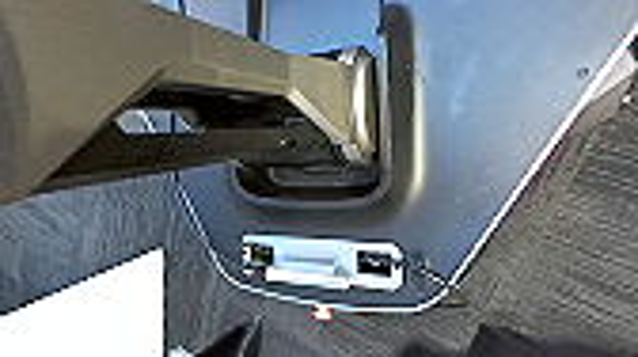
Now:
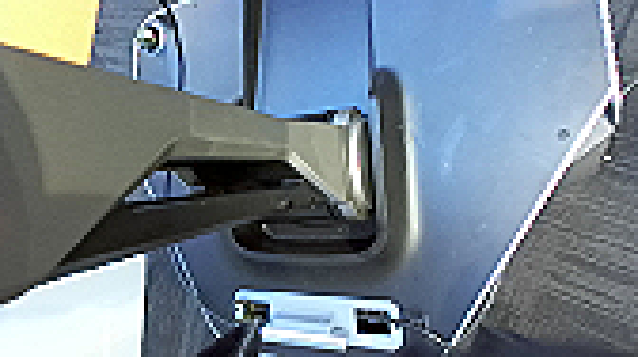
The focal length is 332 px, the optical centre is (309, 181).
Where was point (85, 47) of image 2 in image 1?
hidden
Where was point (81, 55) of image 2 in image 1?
hidden
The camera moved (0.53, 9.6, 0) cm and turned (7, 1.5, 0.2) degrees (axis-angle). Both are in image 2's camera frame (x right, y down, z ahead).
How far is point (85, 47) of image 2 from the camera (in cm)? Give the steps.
In image 1: hidden, so can't triangulate
Depth by eye ≈ 103.0 cm
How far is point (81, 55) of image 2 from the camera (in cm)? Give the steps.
In image 1: hidden, so can't triangulate
Depth by eye ≈ 102.4 cm
